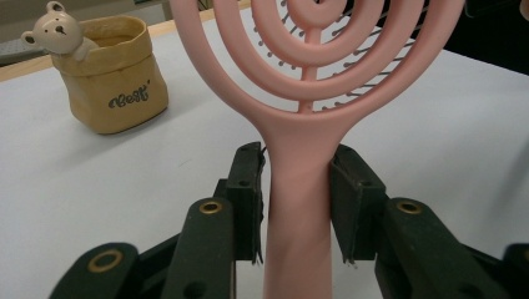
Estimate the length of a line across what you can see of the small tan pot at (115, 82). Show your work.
True size ~ 10.1 cm
Opposite edges: (91, 20), (127, 128)
Size in the image = sqrt((127 - 91)**2 + (128 - 20)**2) = 114 px
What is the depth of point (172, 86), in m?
0.303
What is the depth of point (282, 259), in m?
0.084
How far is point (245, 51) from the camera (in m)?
0.076
